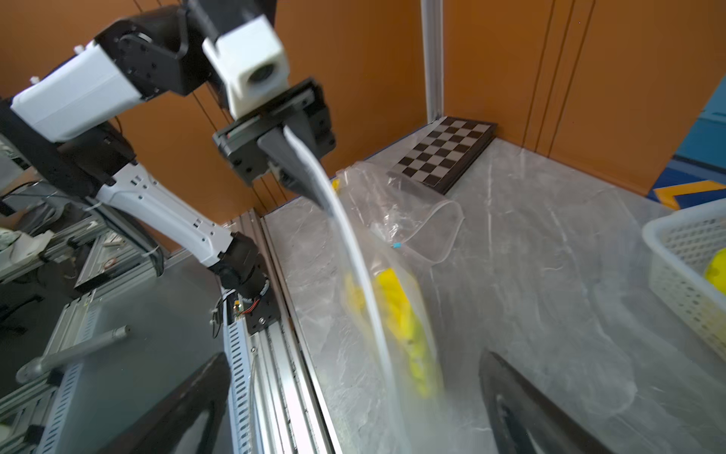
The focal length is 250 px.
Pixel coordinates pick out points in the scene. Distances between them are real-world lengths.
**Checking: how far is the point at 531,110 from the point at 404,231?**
45.0 centimeters.

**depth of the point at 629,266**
42.6 centimeters.

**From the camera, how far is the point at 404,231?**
59.9 centimeters.

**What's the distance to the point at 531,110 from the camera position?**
65.5 centimeters.

